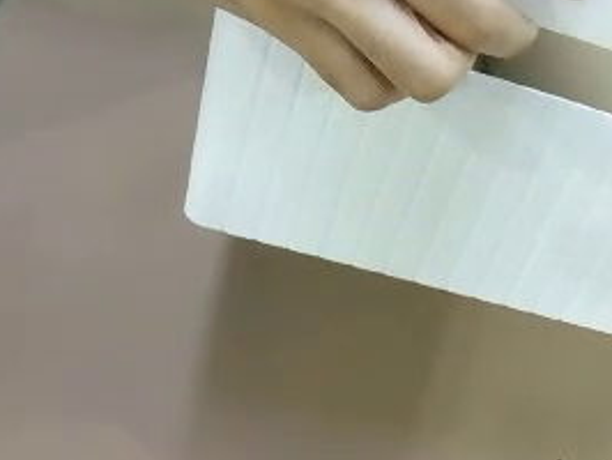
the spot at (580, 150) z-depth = 29.6 centimetres
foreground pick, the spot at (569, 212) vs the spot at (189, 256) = the spot at (569, 212)
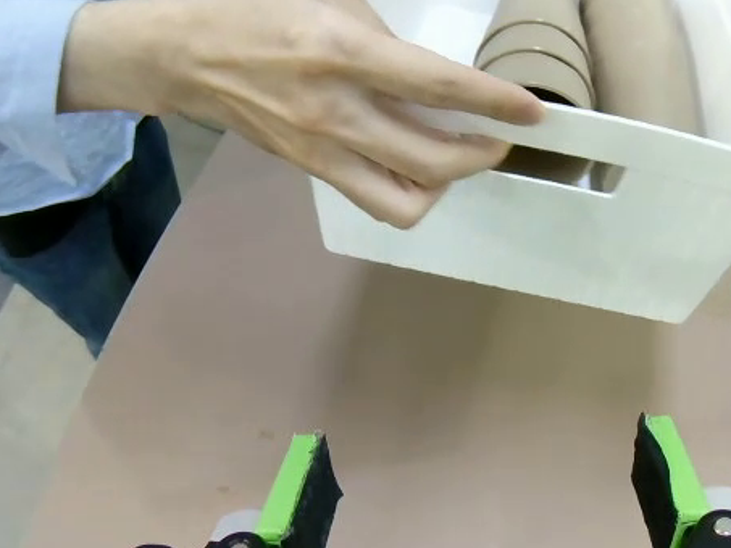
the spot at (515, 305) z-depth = 52.8 centimetres
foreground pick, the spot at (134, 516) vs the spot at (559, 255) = the spot at (559, 255)
